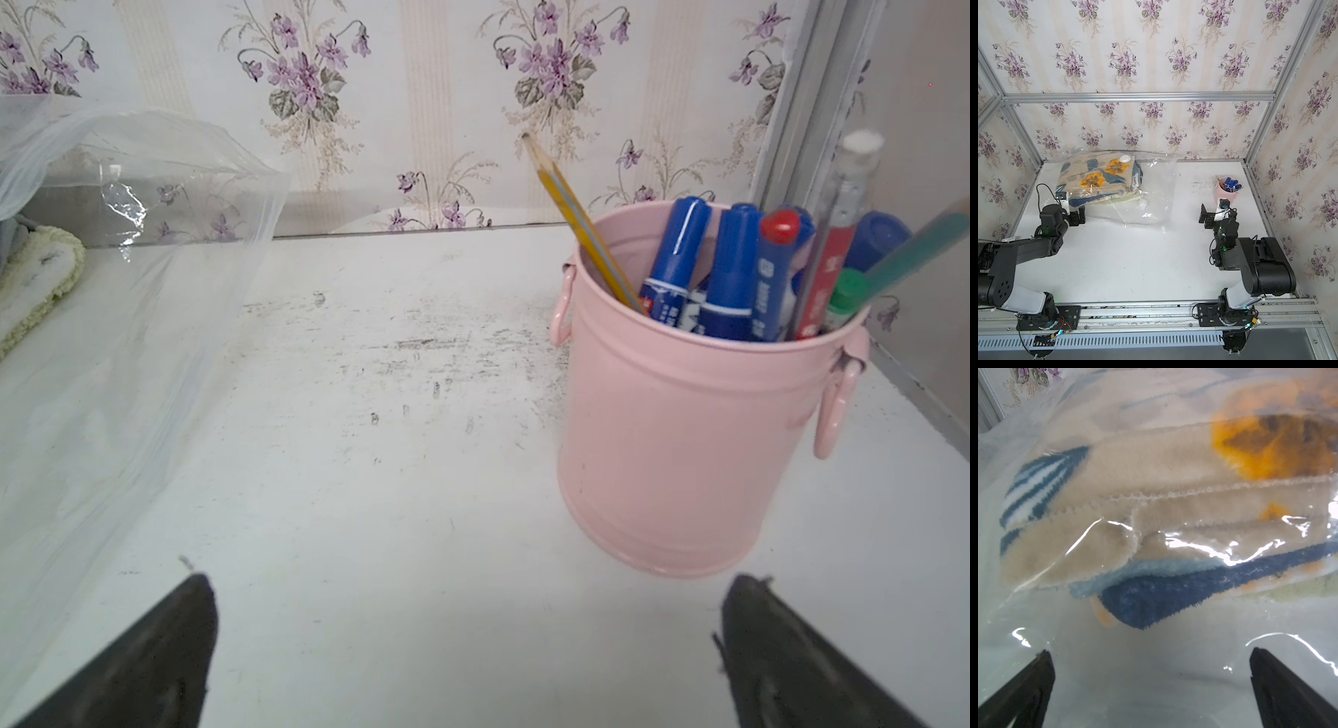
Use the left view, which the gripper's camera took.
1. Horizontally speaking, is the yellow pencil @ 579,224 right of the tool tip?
Yes
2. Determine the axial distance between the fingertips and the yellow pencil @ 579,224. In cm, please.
12.0 centimeters
